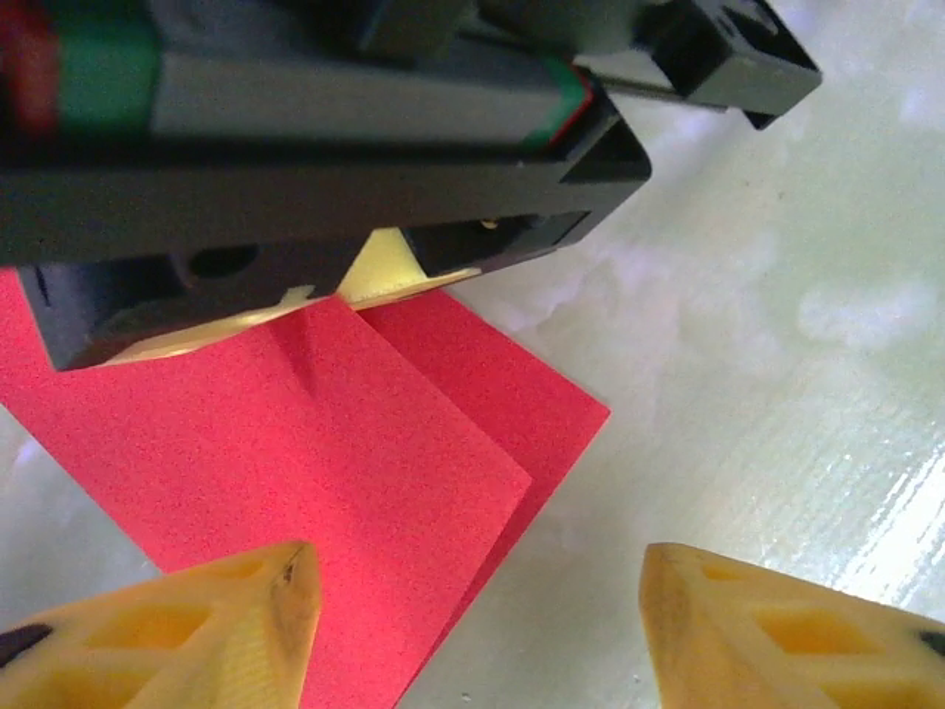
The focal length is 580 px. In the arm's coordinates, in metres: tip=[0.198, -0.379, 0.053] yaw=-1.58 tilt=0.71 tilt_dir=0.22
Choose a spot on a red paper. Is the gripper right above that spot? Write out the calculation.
Red paper: pixel (172, 468)
Spot straight below the gripper: (512, 514)
Error right in the picture ≈ -0.087 m
Error up in the picture ≈ 0.008 m
Picture right, in the arm's axes = (cos(yaw), sin(yaw)) = (cos(-1.58), sin(-1.58)) = (-0.009, -1.000)
Picture up, in the arm's axes = (-sin(yaw), cos(yaw)) = (1.000, -0.009)
Move = error right * picture right + error up * picture up = -0.087 * (-0.009, -1.000) + 0.008 * (1.000, -0.009) = (0.009, 0.087) m
New position = tip + move = (0.198, -0.379) + (0.009, 0.087) = (0.207, -0.292) m
Length of the move = sqrt(0.009^2 + 0.087^2) = 0.087 m
Lined up (within 0.02 m)? 0.087 >= 0.02, so no
